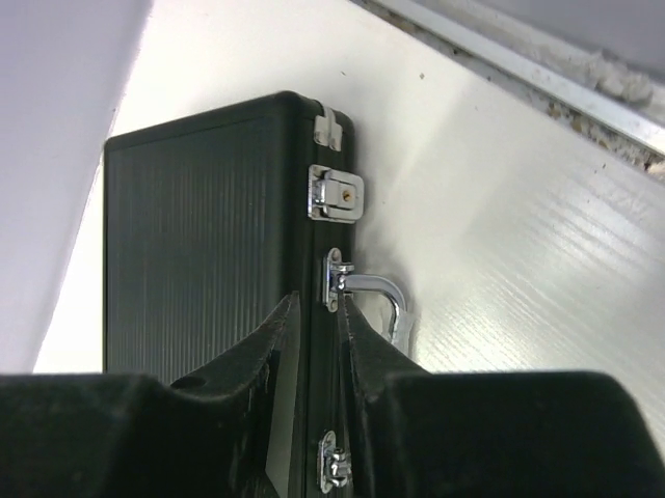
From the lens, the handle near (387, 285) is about twenty-two centimetres away.
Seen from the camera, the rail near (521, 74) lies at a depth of twenty-one centimetres.
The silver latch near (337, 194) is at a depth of twenty-one centimetres.
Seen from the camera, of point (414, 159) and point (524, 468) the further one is point (414, 159).
